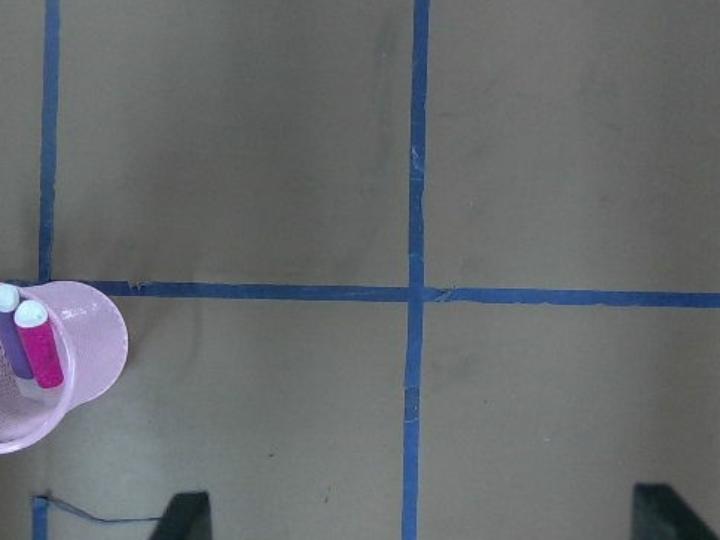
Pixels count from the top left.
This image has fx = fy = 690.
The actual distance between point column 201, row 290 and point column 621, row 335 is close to 28.2 cm.
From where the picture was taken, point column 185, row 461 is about 46.5 cm away.
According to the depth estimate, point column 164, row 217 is 45.8 cm from the camera.
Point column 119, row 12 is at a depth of 45.2 cm.
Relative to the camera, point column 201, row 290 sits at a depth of 46.0 cm.
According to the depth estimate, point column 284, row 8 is 45.2 cm from the camera.
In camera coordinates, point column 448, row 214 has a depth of 45.8 cm.
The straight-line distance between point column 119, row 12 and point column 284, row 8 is 10.9 cm.
